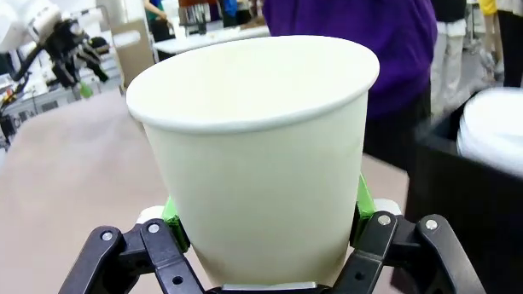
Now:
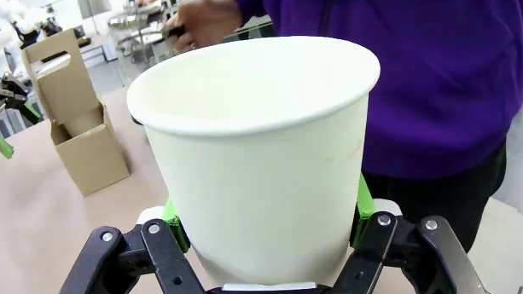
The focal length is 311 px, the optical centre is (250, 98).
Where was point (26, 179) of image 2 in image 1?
[86, 125]
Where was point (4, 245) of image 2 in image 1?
[75, 156]
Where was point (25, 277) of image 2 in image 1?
[96, 167]
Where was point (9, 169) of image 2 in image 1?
[67, 122]
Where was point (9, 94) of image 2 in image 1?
[89, 57]
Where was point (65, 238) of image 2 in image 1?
[128, 146]
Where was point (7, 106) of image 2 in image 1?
[85, 66]
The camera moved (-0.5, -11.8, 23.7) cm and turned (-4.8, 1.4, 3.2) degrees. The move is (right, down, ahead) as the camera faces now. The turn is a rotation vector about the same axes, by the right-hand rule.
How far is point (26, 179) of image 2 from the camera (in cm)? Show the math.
Same point in image 1: (86, 125)
Lens distortion: too large to triangulate
Estimated depth ≈ 45.9 cm
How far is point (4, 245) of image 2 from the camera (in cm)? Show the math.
Same point in image 1: (75, 156)
Lens distortion: too large to triangulate
Estimated depth ≈ 30.0 cm
